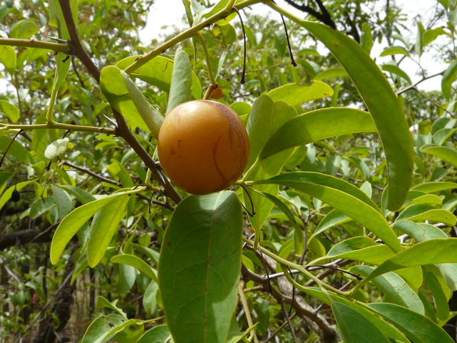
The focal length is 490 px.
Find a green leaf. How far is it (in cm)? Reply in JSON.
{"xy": [375, 106], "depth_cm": 13.7}
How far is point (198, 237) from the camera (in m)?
0.143
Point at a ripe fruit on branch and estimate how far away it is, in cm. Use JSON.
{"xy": [203, 146], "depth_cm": 14.5}
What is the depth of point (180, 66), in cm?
16.6
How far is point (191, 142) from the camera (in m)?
0.145
